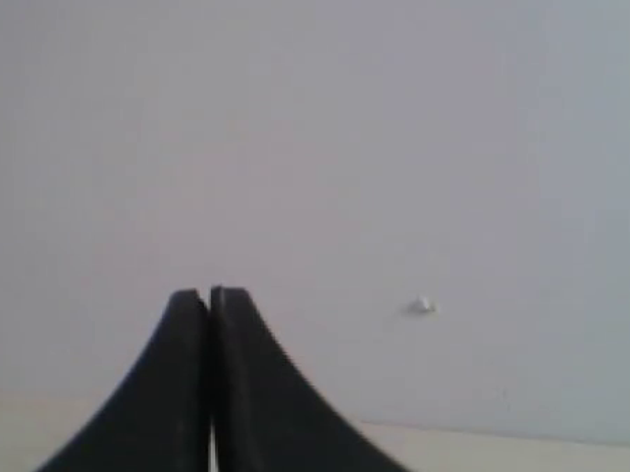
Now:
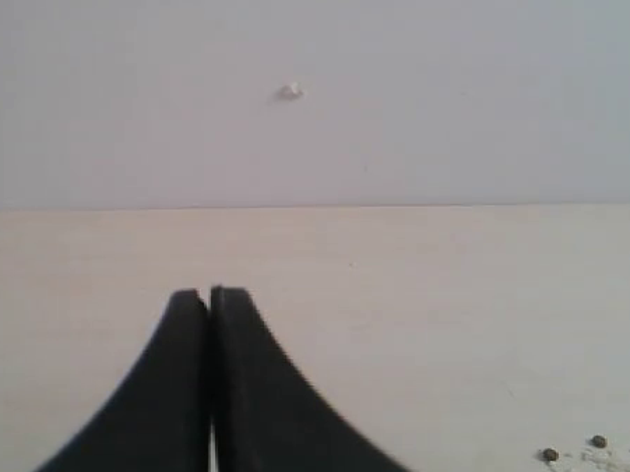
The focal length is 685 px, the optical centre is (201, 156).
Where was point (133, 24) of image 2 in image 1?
[266, 234]
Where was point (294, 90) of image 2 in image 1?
[425, 308]
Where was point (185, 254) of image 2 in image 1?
out of view
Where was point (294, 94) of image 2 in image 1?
[425, 312]
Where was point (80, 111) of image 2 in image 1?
hidden
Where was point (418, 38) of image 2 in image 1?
[557, 264]
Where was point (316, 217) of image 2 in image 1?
[451, 448]
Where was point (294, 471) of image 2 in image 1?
on the gripper
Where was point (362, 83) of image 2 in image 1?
[498, 306]
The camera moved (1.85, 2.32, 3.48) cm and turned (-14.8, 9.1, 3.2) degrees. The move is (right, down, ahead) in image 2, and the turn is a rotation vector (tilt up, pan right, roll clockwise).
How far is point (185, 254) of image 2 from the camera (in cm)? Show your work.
In image 1: out of view, so can't triangulate
Depth: about 63.3 cm
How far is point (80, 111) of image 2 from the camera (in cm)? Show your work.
In image 1: hidden, so can't triangulate
Depth: about 67.3 cm
